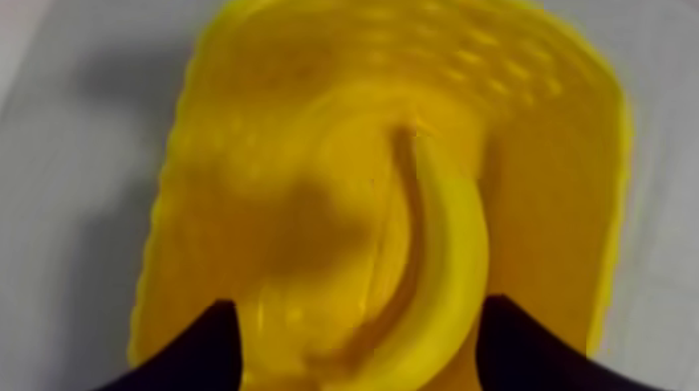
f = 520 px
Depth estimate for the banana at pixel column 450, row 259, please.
11.5 in or so.

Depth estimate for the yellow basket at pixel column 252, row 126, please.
10.9 in or so.

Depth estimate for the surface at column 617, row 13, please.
13.1 in or so.

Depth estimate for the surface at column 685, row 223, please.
12.2 in or so.

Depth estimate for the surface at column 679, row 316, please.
11.8 in or so.

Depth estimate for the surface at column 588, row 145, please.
8.3 in or so.

